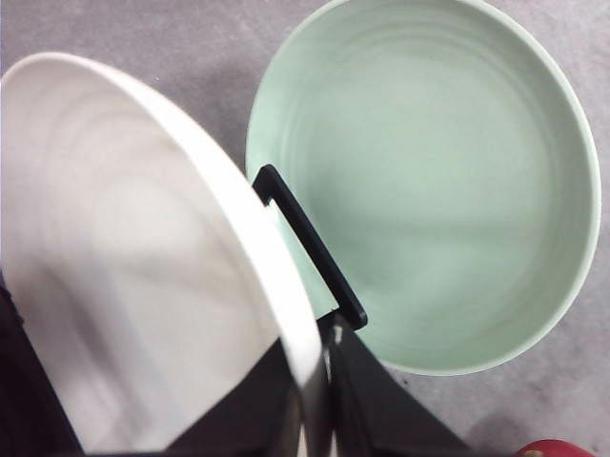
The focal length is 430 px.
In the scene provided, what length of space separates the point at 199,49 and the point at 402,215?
222 millimetres

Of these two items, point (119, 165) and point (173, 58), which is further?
point (173, 58)

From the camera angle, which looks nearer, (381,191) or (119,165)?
(119,165)

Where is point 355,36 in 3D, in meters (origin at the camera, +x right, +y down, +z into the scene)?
(0.020, -0.100, 0.227)

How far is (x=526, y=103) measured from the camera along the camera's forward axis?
0.608ft

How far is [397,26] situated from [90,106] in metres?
0.144

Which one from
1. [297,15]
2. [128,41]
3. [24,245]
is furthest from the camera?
[297,15]

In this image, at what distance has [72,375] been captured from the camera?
0.212m

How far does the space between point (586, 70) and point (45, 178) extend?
55.8cm

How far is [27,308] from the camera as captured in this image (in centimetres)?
21.7

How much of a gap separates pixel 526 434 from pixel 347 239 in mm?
205

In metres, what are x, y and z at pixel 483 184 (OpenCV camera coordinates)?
(0.082, -0.022, 0.215)

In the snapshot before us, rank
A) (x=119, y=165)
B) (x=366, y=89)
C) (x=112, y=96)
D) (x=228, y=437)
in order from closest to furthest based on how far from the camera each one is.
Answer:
(x=228, y=437) → (x=112, y=96) → (x=119, y=165) → (x=366, y=89)

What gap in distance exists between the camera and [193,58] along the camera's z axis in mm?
345

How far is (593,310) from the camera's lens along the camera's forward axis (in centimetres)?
38.5

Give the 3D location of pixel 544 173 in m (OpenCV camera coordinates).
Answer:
(0.098, -0.023, 0.188)

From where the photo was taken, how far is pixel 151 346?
0.182 m

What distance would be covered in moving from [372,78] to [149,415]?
0.198 metres

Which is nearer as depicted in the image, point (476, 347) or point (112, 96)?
point (112, 96)

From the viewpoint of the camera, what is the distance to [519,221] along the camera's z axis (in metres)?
0.203

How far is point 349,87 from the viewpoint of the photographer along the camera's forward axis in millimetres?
246

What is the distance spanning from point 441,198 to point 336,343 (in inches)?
5.72

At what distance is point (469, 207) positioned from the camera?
0.223m
